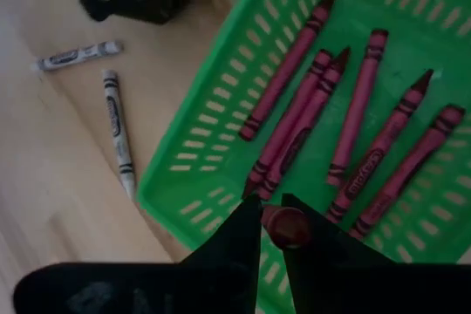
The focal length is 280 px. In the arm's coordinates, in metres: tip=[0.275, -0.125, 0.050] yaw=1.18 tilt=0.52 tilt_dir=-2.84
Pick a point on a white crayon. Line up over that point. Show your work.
White crayon: at (109, 48)
Going straight down, the gripper lands at: (297, 196)
Offset right in the picture ≈ -0.127 m
Offset up in the picture ≈ 0.100 m
Picture right, in the arm's axes = (cos(yaw), sin(yaw)) = (cos(1.18), sin(1.18)) = (0.381, 0.925)
Picture up, in the arm's axes = (-sin(yaw), cos(yaw)) = (-0.925, 0.381)
Move = offset right * picture right + offset up * picture up = -0.127 * (0.381, 0.925) + 0.100 * (-0.925, 0.381) = (-0.141, -0.079) m
Target = tip + move = (0.275, -0.125) + (-0.141, -0.079) = (0.134, -0.204) m
Length of the move = sqrt((-0.141)^2 + (-0.079)^2) = 0.162 m
Lined up before moving (within 0.02 m)? 0.162 >= 0.02, so no
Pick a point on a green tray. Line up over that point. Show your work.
Green tray: at (454, 36)
Going straight down, the gripper lands at: (297, 196)
Offset right in the picture ≈ 0.076 m
Offset up in the picture ≈ 0.077 m
Picture right, in the arm's axes = (cos(yaw), sin(yaw)) = (cos(1.18), sin(1.18)) = (0.381, 0.925)
Picture up, in the arm's axes = (-sin(yaw), cos(yaw)) = (-0.925, 0.381)
Move = offset right * picture right + offset up * picture up = 0.076 * (0.381, 0.925) + 0.077 * (-0.925, 0.381) = (-0.042, 0.100) m
Target = tip + move = (0.275, -0.125) + (-0.042, 0.100) = (0.233, -0.025) m
Length of the move = sqrt((-0.042)^2 + 0.100^2) = 0.108 m
Lined up before moving (within 0.02 m)? 0.108 >= 0.02, so no
